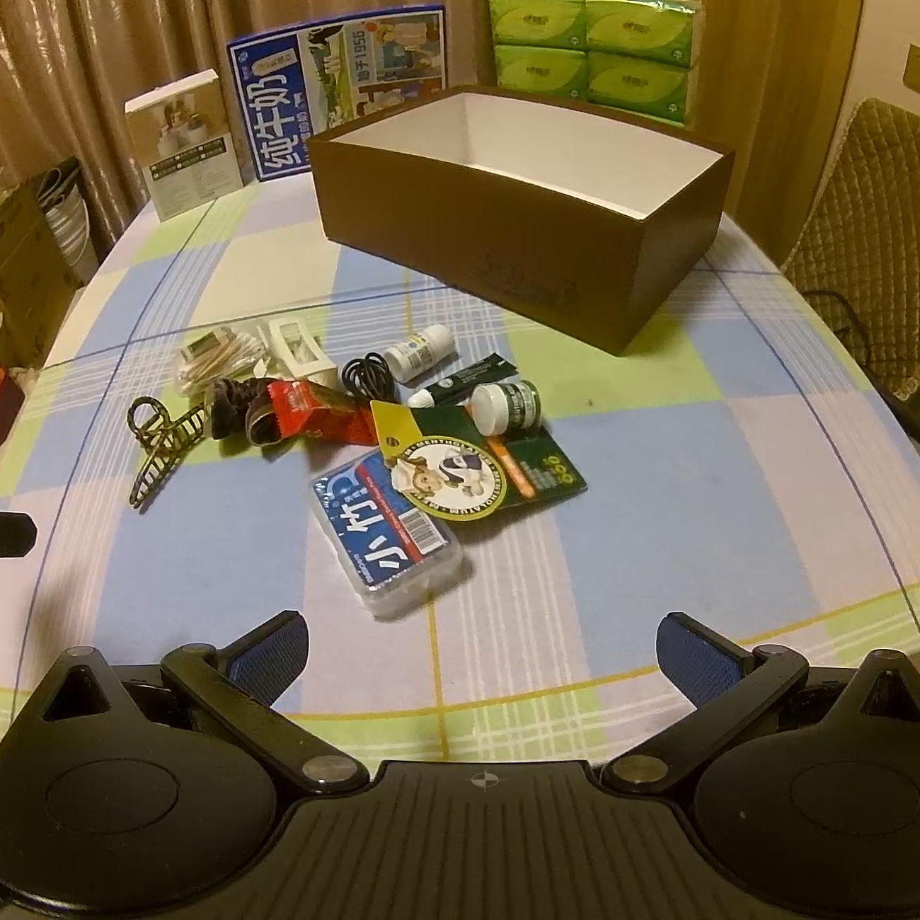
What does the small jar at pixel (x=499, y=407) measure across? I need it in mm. 29 millimetres
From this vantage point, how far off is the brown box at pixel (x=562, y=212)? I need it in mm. 318 millimetres
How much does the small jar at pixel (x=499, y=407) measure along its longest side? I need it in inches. 1.7 inches
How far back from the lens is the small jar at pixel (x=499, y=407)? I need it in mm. 312 millimetres
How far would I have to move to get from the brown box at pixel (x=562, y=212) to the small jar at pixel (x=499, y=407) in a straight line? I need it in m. 0.144 metres
